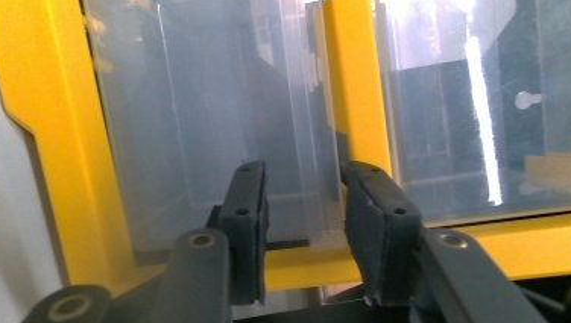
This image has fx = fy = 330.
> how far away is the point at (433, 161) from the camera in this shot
~10.7 cm.
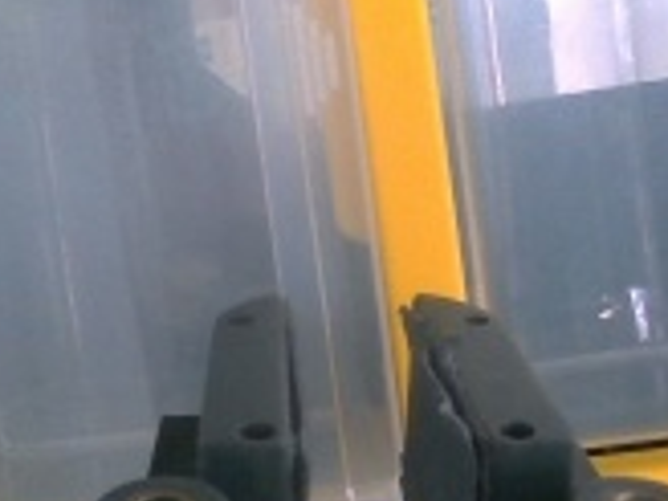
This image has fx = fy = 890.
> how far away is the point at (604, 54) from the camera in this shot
~13.3 cm.
